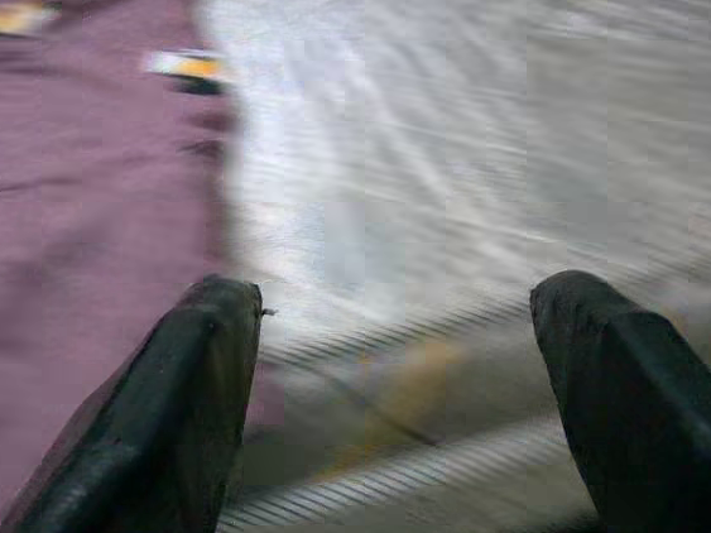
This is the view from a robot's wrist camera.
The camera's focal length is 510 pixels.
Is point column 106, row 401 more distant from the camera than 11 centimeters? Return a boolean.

false

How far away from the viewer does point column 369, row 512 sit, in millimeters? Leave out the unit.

262

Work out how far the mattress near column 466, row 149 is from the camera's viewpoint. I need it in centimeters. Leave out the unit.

38.2

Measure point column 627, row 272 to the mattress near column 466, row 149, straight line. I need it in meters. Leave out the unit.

0.155

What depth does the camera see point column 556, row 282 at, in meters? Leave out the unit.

0.097

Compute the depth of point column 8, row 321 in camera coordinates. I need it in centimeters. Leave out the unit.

23.8

